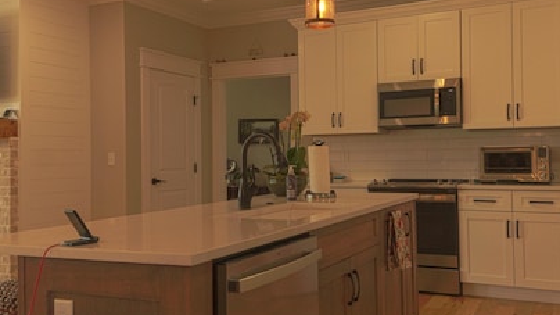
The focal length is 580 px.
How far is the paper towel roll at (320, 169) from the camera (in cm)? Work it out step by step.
Opposite edges: (317, 145), (320, 194)
Actual span: about 26.3 cm
Span in the image = sqrt((320 - 317)^2 + (194 - 145)^2) = 49 px
Distance = focal length * actual span / span in the image = 580 * 26.3 / 49 = 311.3 cm
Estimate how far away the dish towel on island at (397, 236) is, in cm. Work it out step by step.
Opposite edges: (397, 209), (400, 268)
Actual span: about 31.1 cm
Span in the image = sqrt((400 - 397)^2 + (268 - 209)^2) = 59 px
Distance = focal length * actual span / span in the image = 580 * 31.1 / 59 = 305.7 cm
